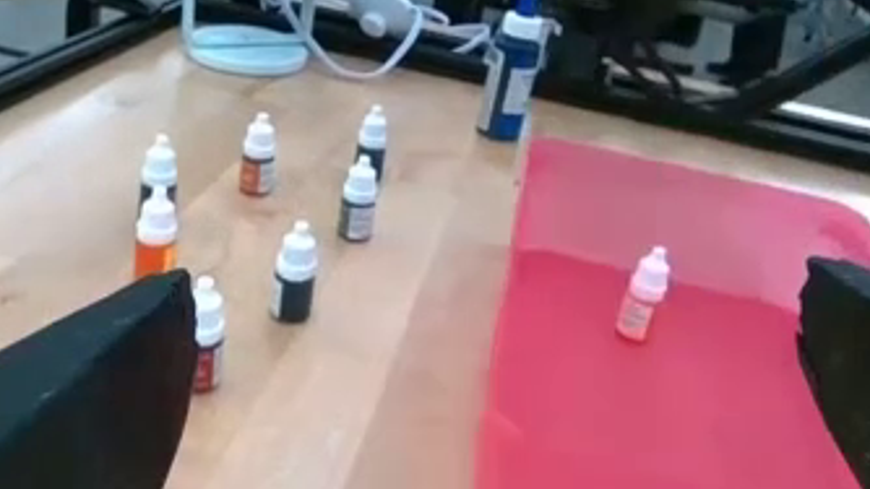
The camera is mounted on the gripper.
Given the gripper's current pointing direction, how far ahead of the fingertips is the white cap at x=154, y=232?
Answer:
9.4 in
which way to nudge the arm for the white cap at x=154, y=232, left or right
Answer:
left
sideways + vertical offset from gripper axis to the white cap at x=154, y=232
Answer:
left 4.9 in, down 4.3 in
